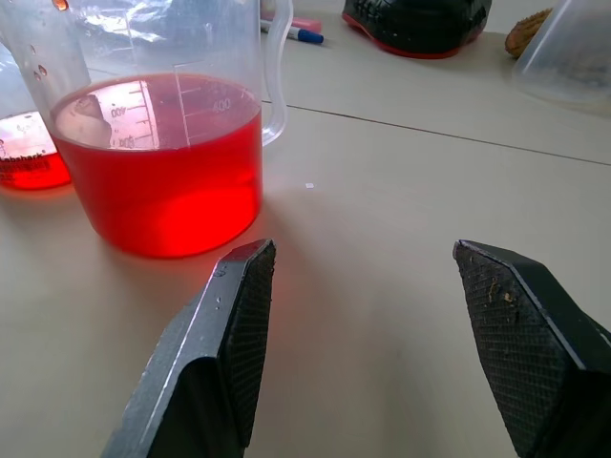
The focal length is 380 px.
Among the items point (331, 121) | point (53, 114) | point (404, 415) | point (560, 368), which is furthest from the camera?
point (331, 121)

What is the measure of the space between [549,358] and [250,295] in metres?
0.052

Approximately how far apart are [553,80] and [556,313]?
0.339 m

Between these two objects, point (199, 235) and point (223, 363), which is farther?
point (199, 235)

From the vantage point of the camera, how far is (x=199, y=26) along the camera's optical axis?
0.121 m

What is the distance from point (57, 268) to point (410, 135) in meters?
0.211

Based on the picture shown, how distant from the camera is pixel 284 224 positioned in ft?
0.575

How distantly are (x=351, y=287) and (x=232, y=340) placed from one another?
0.087 meters

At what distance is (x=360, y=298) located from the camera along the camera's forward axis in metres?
0.138

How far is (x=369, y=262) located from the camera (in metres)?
0.157

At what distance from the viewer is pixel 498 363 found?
7.6 cm

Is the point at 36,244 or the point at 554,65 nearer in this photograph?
the point at 36,244

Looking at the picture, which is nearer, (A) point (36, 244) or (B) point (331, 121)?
(A) point (36, 244)

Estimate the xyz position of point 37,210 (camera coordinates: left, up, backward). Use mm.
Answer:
(122, 9, -176)

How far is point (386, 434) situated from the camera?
0.316 ft

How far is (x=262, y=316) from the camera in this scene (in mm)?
81

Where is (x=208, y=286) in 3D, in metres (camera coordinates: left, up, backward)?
(0.017, -0.011, -0.071)

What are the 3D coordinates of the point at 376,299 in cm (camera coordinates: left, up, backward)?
(-2.8, -2.5, -13.7)

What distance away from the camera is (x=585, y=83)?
33.1 cm

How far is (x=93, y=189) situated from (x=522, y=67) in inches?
13.67

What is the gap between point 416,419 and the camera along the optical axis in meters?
0.099

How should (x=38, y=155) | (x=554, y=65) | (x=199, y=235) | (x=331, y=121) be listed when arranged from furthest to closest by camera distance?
(x=554, y=65), (x=331, y=121), (x=38, y=155), (x=199, y=235)

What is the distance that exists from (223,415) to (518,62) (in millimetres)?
378
